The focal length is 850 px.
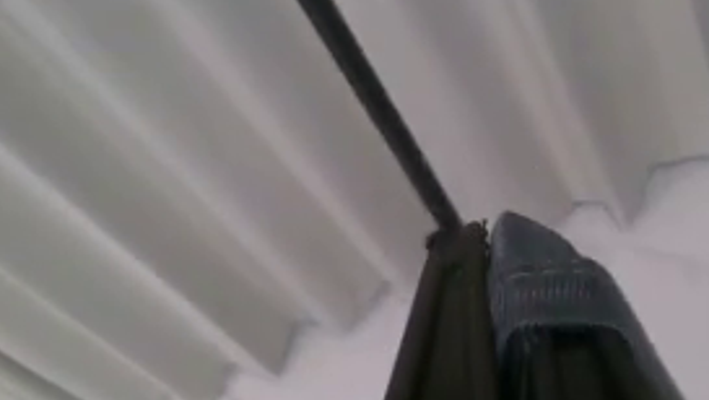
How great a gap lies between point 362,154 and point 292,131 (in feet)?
0.46

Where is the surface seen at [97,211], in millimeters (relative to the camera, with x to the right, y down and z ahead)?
(-421, 23, 1431)

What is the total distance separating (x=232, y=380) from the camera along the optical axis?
1.76 metres

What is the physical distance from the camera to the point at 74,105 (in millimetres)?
1328

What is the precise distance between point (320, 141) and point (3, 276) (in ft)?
1.98

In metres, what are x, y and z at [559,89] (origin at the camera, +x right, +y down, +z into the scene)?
(0.332, -0.175, 1.356)

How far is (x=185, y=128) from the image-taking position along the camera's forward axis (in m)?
1.37

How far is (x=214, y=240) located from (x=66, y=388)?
0.44 m

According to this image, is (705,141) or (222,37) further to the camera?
(705,141)

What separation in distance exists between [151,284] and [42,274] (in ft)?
0.60

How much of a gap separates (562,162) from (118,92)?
0.77m

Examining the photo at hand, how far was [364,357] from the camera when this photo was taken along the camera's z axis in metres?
1.63

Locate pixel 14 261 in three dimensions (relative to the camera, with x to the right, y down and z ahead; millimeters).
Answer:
(-573, 107, 1466)

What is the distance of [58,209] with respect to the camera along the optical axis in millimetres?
1408

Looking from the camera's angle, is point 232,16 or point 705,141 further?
point 705,141

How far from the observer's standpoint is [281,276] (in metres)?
1.59

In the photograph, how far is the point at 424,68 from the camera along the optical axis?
1334 millimetres

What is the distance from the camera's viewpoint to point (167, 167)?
4.635 feet

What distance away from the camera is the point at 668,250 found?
145.1cm

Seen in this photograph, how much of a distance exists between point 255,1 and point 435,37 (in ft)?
0.89
